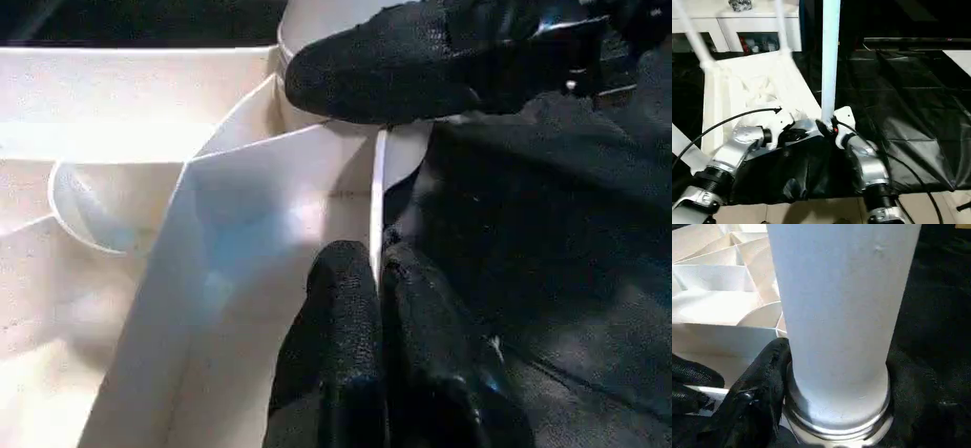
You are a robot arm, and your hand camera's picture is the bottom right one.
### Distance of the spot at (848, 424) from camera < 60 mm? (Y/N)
N.

